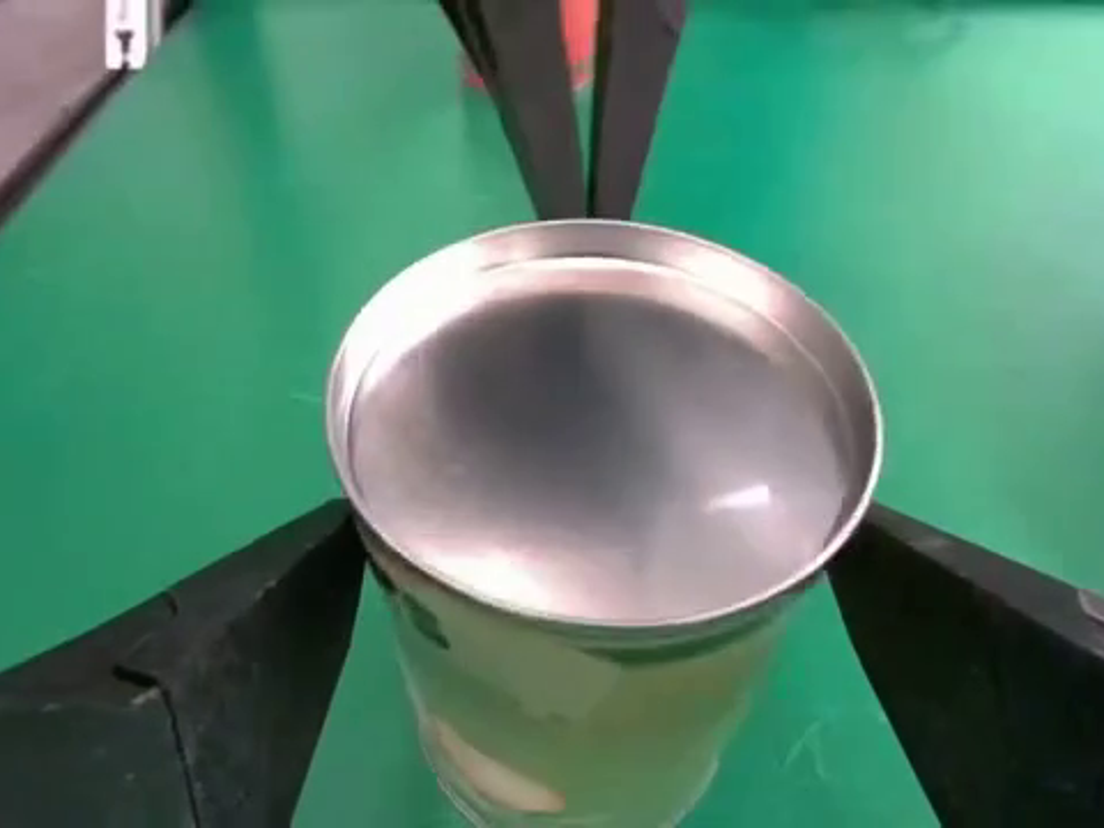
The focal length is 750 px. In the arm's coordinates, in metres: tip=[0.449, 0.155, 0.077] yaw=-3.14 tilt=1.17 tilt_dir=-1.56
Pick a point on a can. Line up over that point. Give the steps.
Can: pixel (594, 688)
Where the gripper would land: (615, 540)
Gap right in the picture ≈ -0.005 m
Gap up in the picture ≈ -0.027 m
Picture right, in the arm's axes = (cos(yaw), sin(yaw)) = (cos(-3.14), sin(-3.14)) = (-1.000, -0.002)
Picture up, in the arm's axes = (-sin(yaw), cos(yaw)) = (0.002, -1.000)
Move = gap right × picture right + gap up × picture up = -0.005 × (-1.000, -0.002) + (-0.027) × (0.002, -1.000) = (0.005, 0.027) m
New position = tip + move = (0.449, 0.155) + (0.005, 0.027) = (0.454, 0.182) m
Distance to move = √(0.005² + 0.027²) = 0.027 m
Lined up already (within 0.02 m)? 0.027 ≥ 0.02, so no
